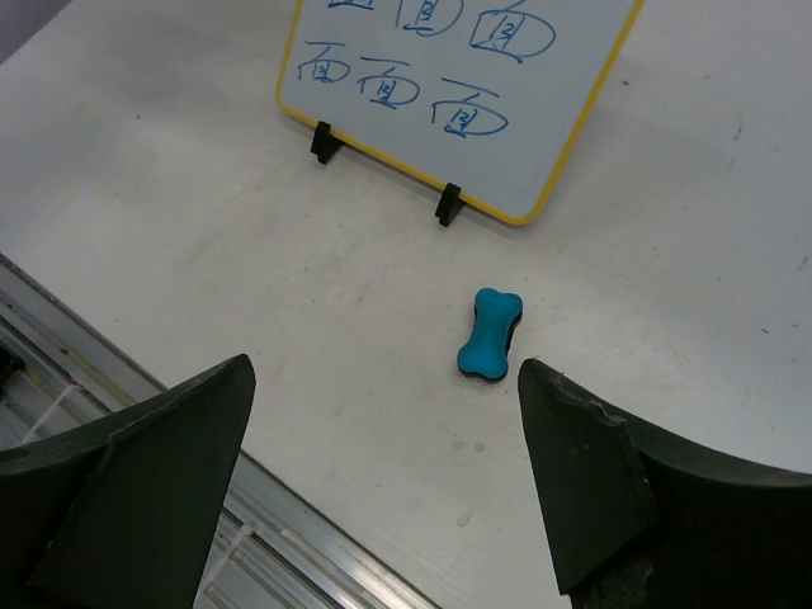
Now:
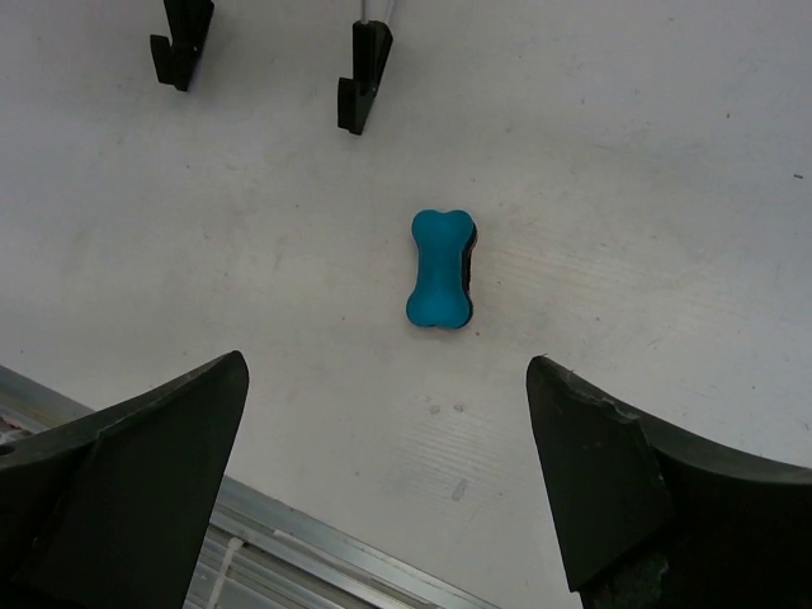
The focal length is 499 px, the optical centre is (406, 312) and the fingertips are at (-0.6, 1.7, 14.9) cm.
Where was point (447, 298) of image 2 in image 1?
[491, 354]
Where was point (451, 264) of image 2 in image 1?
[500, 330]
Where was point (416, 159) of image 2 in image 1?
[486, 253]
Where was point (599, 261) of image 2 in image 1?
[611, 358]
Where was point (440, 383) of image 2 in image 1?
[468, 425]
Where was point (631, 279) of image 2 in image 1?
[634, 377]
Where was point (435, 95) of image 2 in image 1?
[510, 214]
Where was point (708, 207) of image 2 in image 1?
[698, 337]
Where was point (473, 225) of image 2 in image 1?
[522, 307]
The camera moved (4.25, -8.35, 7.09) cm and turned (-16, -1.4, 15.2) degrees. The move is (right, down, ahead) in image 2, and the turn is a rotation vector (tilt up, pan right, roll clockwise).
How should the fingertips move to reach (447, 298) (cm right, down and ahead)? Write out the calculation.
Same point in image 1: (491, 354)
Lens distortion: small
Corrected for the turn = (491, 354) rotated by (16, 1.4, -15.2) degrees = (495, 188)
Parallax in y = 188 - 298 = -110 px
Pixels from centre = 188 - 312 = -124 px
Depth = (focal length * move down - pixels from centre * move ahead) / parallax = (499 * (-8.35) - (-124) * 7.09) / (-110) = (-4166.65 - (-879.16)) / (-110) = -3287.49 / (-110) = 29.9 cm
Right of the camera = (x - centre x) * depth / focal length = (447 - 406) * 29.9 / 499 = 2.5 cm
Down from the camera = (y - centre y) * depth / focal length = (298 - 312) * 29.9 / 499 = -0.8 cm
Offset = (right, down, depth) - fingertips = (2.5, -0.8, 29.9) - (-0.6, 1.7, 14.9) = (3.1, -2.5, 15.0) cm
If I closed now, would that point be between the fingertips? no
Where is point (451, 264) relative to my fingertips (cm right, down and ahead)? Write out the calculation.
Same point in image 1: (500, 330)
Lens distortion: small
Corrected for the turn = (500, 330) rotated by (16, 1.4, -15.2) degrees = (499, 161)
Parallax in y = 161 - 264 = -103 px
Pixels from centre = 161 - 312 = -151 px
Depth = (focal length * move down - pixels from centre * move ahead) / parallax = (499 * (-8.35) - (-151) * 7.09) / (-103) = (-4166.65 - (-1070.59)) / (-103) = -3096.06 / (-103) = 30.1 cm
Right of the camera = (x - centre x) * depth / focal length = (451 - 406) * 30.1 / 499 = 2.7 cm
Down from the camera = (y - centre y) * depth / focal length = (264 - 312) * 30.1 / 499 = -2.9 cm
Offset = (right, down, depth) - fingertips = (2.7, -2.9, 30.1) - (-0.6, 1.7, 14.9) = (3.3, -4.6, 15.2) cm
If I closed now, would that point be between the fingertips? no
